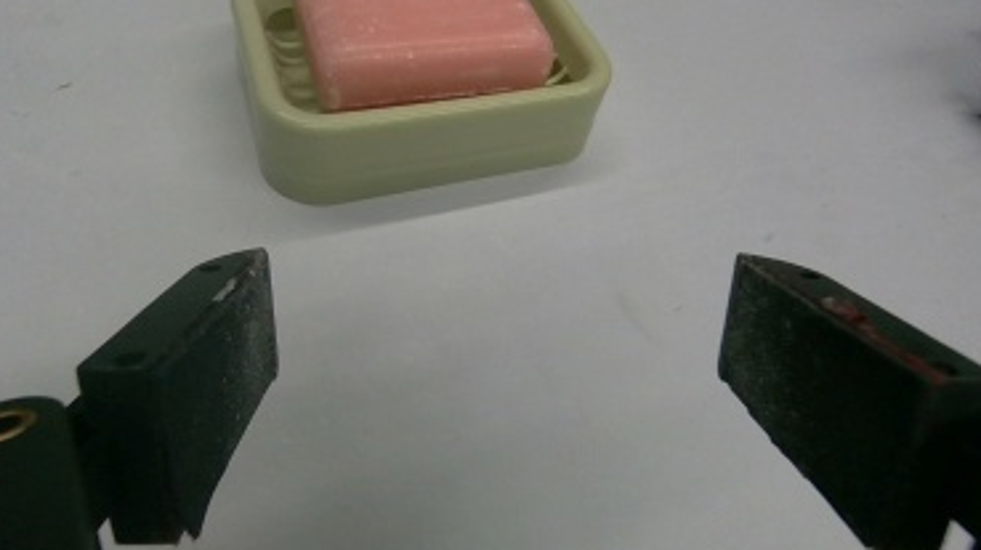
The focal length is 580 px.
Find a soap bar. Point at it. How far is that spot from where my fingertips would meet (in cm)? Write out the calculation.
Where the fingertips would meet: at (490, 288), depth ≈ 11.4 cm
Soap bar: at (418, 33), depth ≈ 17.6 cm
Forward = object depth − fingertip depth = 17.6 − 11.4 = 6.2 cm
Right of the fingertips ≈ -1.7 cm
Down from the fingertips ≈ -7.4 cm
Total distance = √(forward² + right² + down²) = √(6.2² + (-1.7)² + (-7.4)²) = 9.8 cm
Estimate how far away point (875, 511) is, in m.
0.07
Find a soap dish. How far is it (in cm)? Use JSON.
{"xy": [437, 142], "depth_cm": 18.5}
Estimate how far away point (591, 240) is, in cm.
19.9
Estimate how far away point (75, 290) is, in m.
0.16
